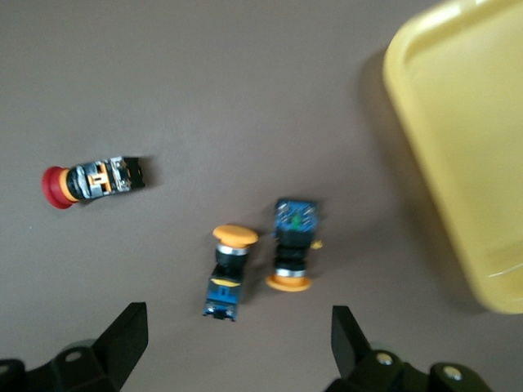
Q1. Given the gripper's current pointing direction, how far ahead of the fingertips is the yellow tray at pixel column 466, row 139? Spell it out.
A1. thirteen centimetres

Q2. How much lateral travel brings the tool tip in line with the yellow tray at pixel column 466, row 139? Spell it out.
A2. right nineteen centimetres

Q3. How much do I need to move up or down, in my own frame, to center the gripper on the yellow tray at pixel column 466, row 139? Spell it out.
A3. up ten centimetres

